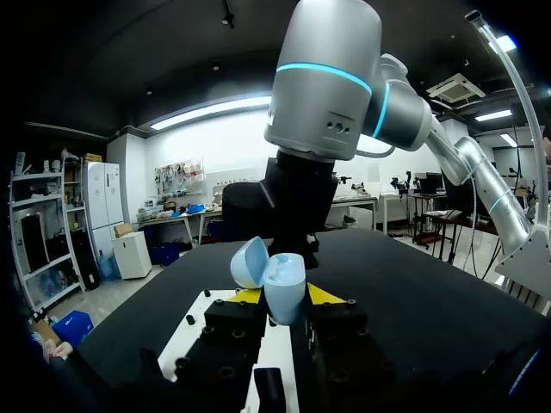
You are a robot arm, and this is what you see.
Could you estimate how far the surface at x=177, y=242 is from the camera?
Approximately 2.62 m
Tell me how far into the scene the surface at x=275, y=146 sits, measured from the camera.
Approximately 2.95 m
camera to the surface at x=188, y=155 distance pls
Approximately 2.89 m
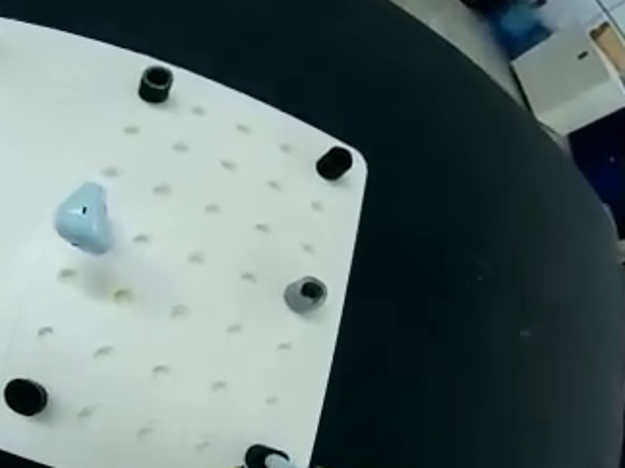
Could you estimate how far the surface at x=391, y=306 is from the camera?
Approximately 0.18 m
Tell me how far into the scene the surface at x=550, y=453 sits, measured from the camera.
Approximately 0.22 m
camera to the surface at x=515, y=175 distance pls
Approximately 0.28 m
